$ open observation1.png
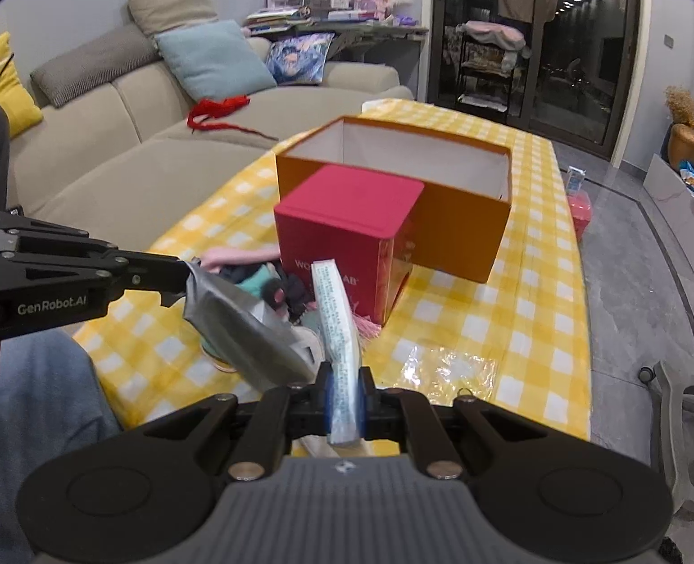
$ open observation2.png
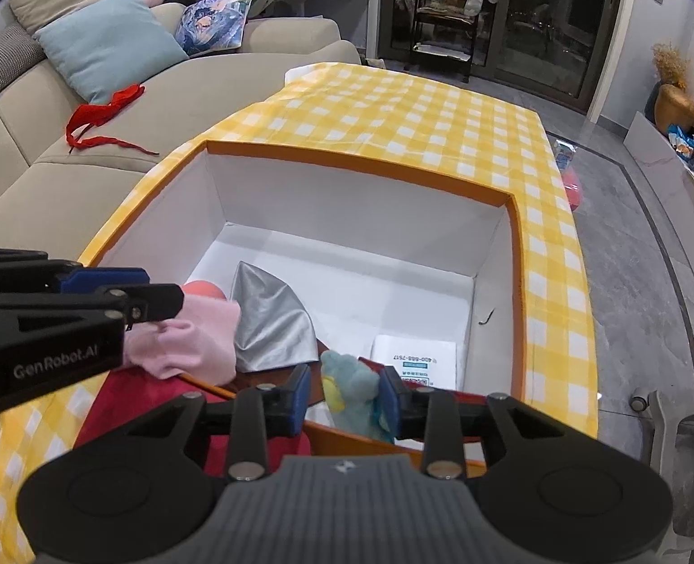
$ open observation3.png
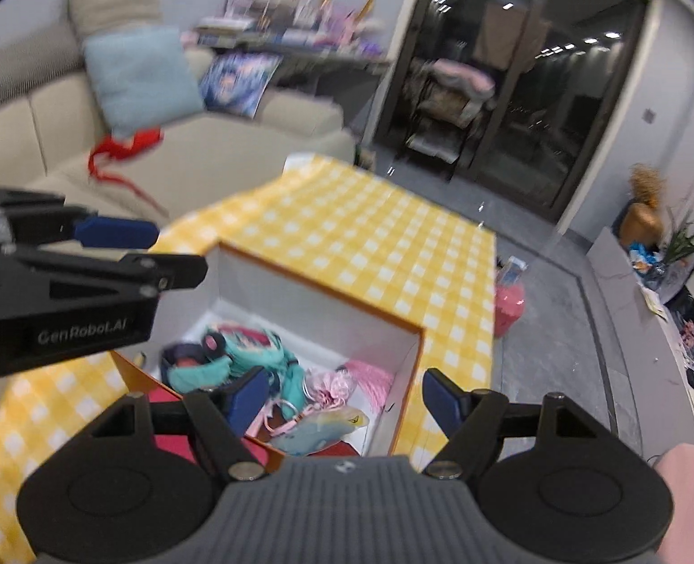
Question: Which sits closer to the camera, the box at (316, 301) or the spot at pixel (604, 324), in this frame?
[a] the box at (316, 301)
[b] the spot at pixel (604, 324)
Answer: [a]

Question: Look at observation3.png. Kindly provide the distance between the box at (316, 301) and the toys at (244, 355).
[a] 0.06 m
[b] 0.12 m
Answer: [b]

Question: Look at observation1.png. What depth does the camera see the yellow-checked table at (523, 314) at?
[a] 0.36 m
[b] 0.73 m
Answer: [a]

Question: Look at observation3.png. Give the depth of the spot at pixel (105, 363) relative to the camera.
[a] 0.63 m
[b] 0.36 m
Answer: [b]

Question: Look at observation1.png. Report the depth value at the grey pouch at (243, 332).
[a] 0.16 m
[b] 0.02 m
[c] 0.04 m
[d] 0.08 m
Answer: [a]

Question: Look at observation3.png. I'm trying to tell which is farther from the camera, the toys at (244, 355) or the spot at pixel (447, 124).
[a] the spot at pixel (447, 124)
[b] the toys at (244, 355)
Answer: [a]

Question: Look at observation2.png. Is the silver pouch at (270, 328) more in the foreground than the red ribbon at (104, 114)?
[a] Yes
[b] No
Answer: [a]

